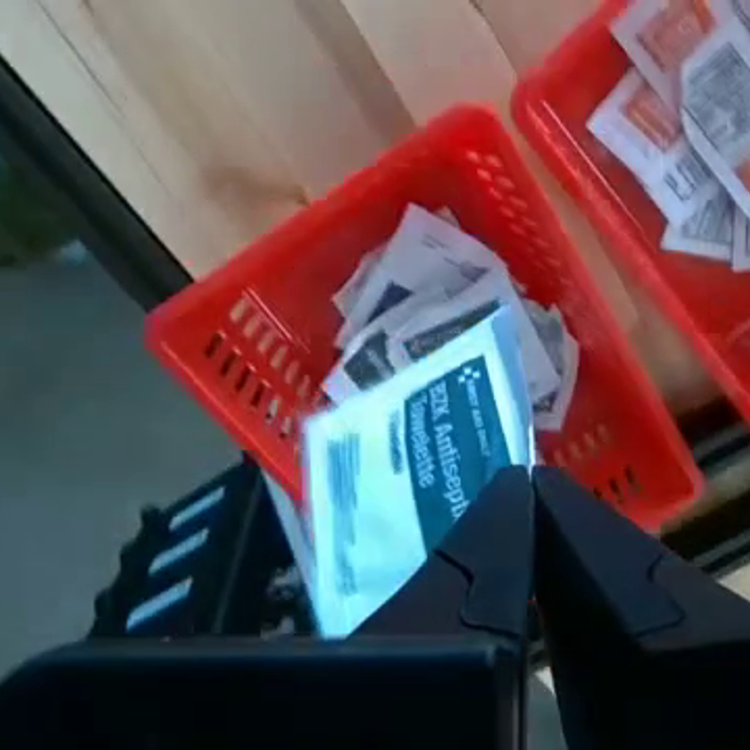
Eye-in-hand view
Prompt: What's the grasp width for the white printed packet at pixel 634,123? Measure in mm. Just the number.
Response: 22

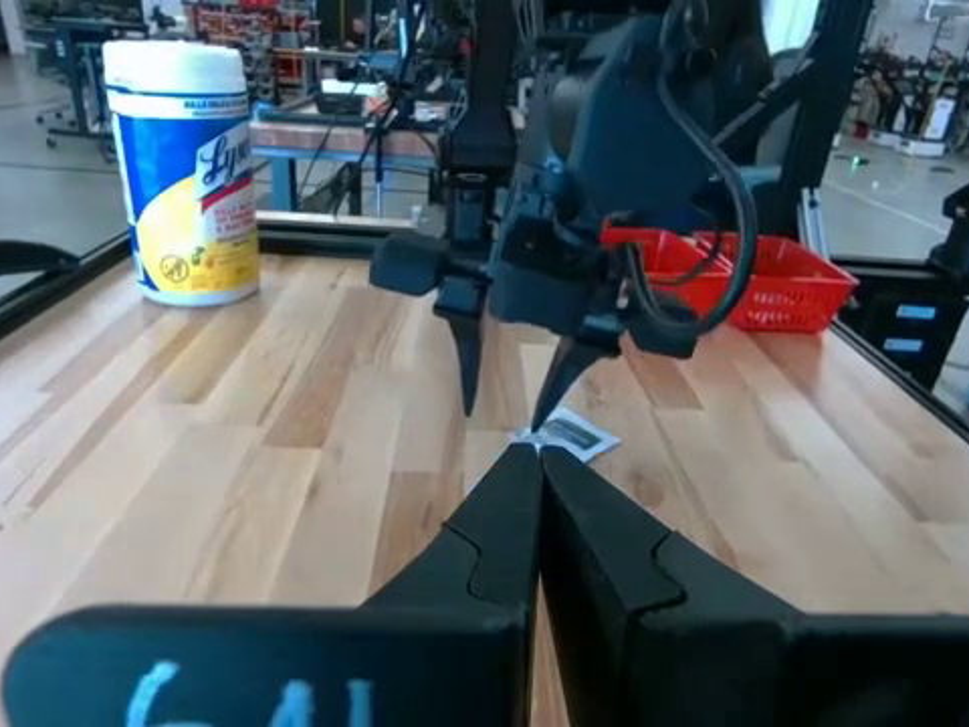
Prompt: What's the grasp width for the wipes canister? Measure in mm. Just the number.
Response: 103

